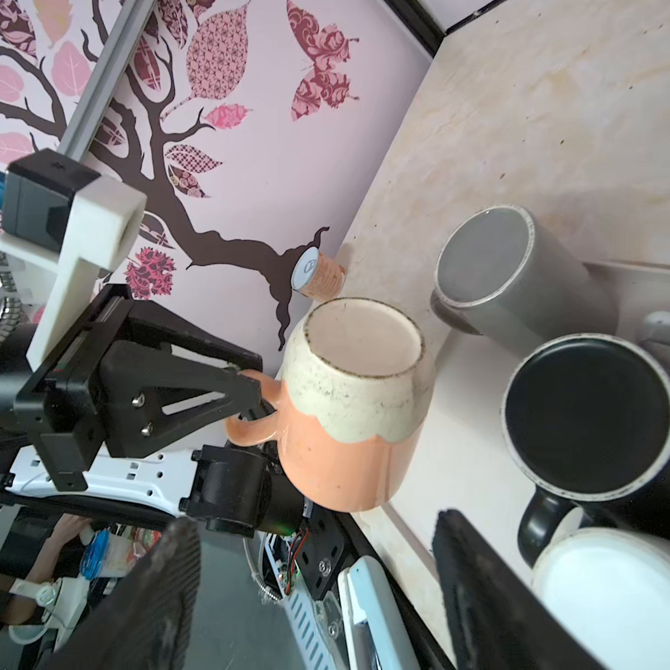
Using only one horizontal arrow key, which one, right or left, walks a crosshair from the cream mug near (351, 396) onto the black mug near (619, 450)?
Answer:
Right.
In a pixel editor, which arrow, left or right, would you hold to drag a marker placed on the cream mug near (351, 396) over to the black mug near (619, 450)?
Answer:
Right.
